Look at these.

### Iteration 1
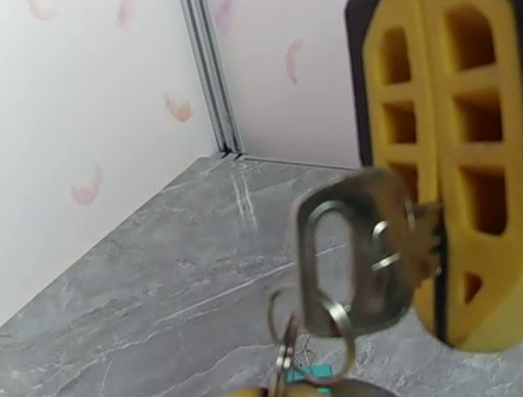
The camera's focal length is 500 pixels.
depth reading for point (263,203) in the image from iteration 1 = 71.6 cm

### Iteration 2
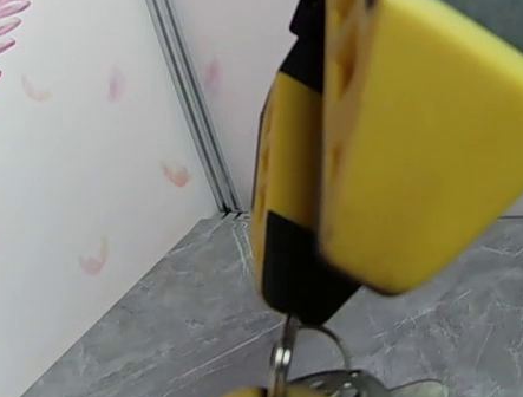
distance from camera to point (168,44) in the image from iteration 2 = 86.0 cm
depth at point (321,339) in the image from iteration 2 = 54.4 cm
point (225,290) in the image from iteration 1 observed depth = 56.6 cm
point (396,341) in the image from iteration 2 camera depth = 50.2 cm
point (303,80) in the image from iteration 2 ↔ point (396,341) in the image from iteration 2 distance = 44.0 cm
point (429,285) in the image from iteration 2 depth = 56.7 cm
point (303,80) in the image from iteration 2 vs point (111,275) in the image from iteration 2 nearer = point (303,80) in the image from iteration 2
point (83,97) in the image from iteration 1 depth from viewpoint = 68.7 cm
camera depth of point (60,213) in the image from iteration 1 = 67.2 cm
